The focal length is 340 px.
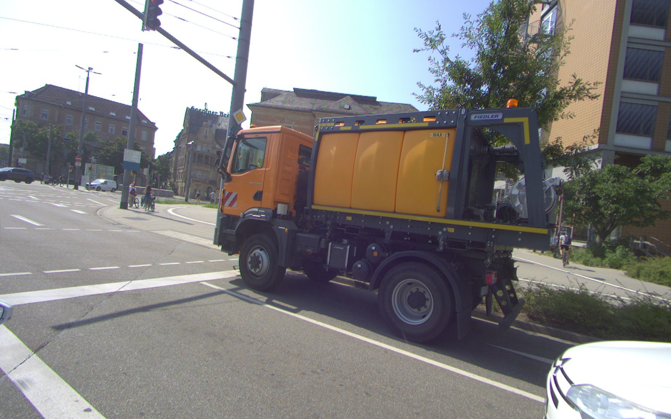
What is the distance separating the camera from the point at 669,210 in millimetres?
22135

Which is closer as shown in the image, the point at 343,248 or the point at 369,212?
the point at 369,212

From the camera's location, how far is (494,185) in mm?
6269

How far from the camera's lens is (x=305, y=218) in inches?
276

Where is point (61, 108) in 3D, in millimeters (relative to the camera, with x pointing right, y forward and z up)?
(-58141, 72699, 22381)

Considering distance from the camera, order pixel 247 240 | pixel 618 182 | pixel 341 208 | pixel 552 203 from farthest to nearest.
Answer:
pixel 618 182, pixel 247 240, pixel 341 208, pixel 552 203

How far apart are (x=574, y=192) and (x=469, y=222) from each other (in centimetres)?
2330

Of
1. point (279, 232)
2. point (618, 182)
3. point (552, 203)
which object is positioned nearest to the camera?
point (552, 203)

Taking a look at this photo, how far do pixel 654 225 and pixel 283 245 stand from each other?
2296 cm

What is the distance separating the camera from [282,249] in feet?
19.4

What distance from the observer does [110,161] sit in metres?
72.2

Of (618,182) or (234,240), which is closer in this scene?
(234,240)

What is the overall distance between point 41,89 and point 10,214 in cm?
8171

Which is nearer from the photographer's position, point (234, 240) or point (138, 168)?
point (234, 240)

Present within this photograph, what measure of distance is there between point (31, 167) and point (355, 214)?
297ft

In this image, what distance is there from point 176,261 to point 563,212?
25.3 ft

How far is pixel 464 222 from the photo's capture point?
4.37 m

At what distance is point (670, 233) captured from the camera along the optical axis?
2191cm

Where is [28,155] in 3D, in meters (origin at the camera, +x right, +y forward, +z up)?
(-62.42, 69.82, 12.42)

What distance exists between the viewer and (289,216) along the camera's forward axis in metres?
6.71

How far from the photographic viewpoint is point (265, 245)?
6.28m

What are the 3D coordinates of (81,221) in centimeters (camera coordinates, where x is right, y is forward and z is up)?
(-1049, 1417, -9)

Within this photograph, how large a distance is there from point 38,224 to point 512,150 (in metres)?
14.0
